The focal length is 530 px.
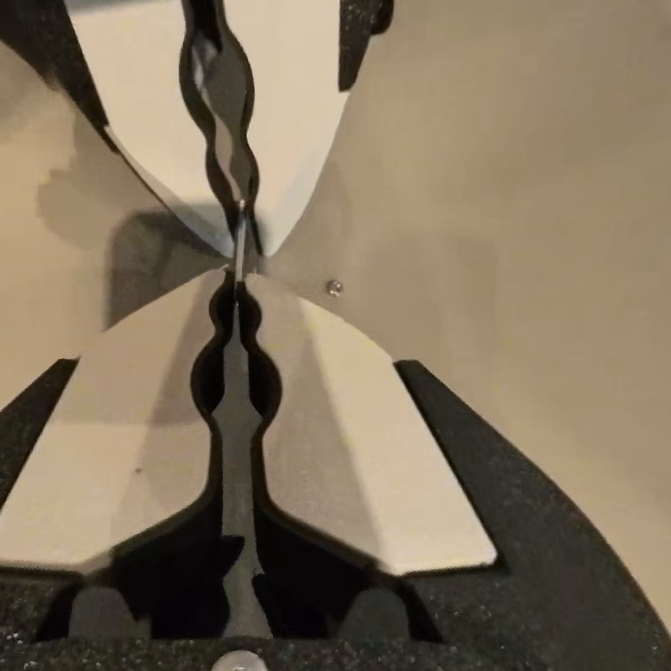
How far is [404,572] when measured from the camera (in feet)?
0.214

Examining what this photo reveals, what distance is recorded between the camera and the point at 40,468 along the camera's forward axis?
68 millimetres

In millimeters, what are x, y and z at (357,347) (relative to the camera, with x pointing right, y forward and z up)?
(3, 101, -2)

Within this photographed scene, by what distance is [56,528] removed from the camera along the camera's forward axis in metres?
0.062

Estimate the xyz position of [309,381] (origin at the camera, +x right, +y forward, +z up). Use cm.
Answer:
(-0.6, 9.1, -0.8)

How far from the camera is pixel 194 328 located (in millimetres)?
100

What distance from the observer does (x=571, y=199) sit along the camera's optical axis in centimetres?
24.7

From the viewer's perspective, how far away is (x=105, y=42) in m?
0.114

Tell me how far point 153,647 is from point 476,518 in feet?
0.139

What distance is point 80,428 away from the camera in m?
0.075

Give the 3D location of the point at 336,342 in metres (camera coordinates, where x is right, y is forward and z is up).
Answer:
(-0.001, 0.101, -0.001)

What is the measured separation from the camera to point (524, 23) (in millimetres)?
260

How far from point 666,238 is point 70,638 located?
0.284 meters

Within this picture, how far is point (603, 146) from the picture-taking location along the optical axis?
0.865ft
